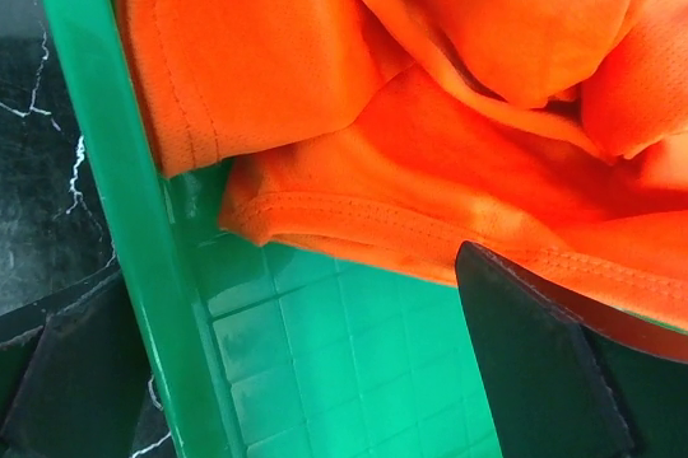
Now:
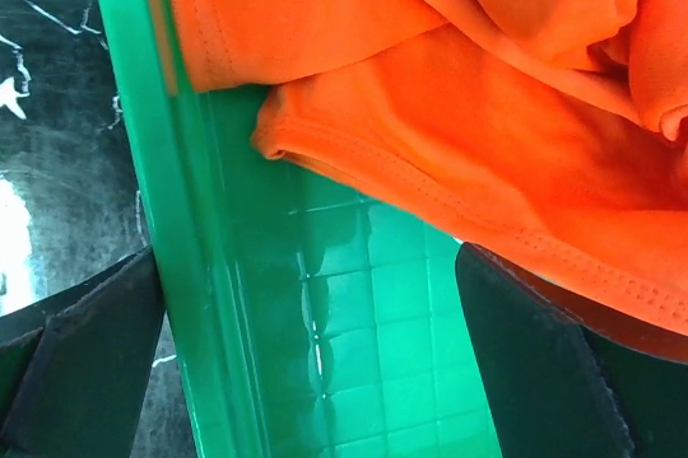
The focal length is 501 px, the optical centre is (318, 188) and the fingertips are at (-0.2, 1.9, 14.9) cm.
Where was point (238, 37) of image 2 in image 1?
[222, 103]
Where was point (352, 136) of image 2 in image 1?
[346, 197]
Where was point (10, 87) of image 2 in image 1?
out of view
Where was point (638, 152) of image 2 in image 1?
[579, 173]
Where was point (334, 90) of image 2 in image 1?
[316, 156]
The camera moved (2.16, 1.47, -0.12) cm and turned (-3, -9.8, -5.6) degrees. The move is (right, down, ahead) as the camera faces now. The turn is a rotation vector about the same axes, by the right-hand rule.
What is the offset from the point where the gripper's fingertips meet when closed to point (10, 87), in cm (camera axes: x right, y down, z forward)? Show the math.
Same point in image 1: out of view, so can't triangulate
Depth by eye ≈ 17.9 cm
Right of the camera = (x - centre x) × depth / focal length = (10 - 318) × 17.9 / 501 = -11.0 cm
Down from the camera = (y - centre y) × depth / focal length = (87 - 188) × 17.9 / 501 = -3.6 cm
Offset = (right, down, depth) - fingertips = (-11.0, -3.6, 17.9) - (-0.2, 1.9, 14.9) = (-10.8, -5.5, 3.0) cm
Between the fingers? no
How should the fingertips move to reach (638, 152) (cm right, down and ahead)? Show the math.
Same point in image 1: (579, 173)
Lens distortion: small
Without the rotation = (579, 173) rotated by (3, 9.8, 5.6) degrees = (702, 177)
Disparity in x = 702 - 638 = 64 px
Pixels from centre = 702 - 318 = 384 px
Depth = (focal length × move right - pixels from centre × move ahead) / disparity = (501 × 2.16 - 384 × (-0.12)) / 64 = (1082.16 - (-46.08)) / 64 = 1128.24 / 64 = 17.6 cm
Right of the camera ≈ 11.4 cm
Down from the camera ≈ -1.3 cm
Offset = (right, down, depth) - fingertips = (11.4, -1.3, 17.6) - (-0.2, 1.9, 14.9) = (11.6, -3.2, 2.7) cm
Between the fingers? no
